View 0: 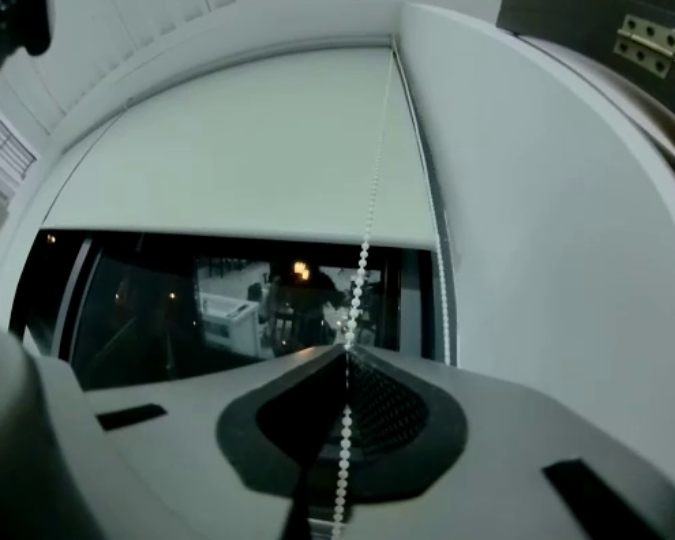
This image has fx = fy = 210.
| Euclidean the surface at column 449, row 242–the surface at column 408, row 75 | 591 mm |
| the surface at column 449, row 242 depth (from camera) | 289 mm |
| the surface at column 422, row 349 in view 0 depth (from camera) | 267 mm |
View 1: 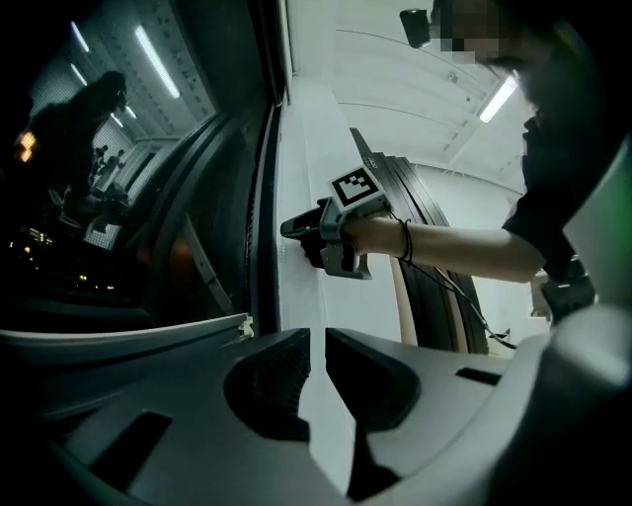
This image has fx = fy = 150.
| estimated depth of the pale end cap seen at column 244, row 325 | 191 mm |
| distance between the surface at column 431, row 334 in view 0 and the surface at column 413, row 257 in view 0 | 121 mm |
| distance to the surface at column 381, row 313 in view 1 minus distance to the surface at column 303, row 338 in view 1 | 195 mm |
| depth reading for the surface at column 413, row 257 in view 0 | 314 mm |
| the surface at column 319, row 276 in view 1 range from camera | 303 mm |
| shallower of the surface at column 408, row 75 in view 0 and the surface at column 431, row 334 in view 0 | the surface at column 431, row 334 in view 0 |
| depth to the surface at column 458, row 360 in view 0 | 233 mm |
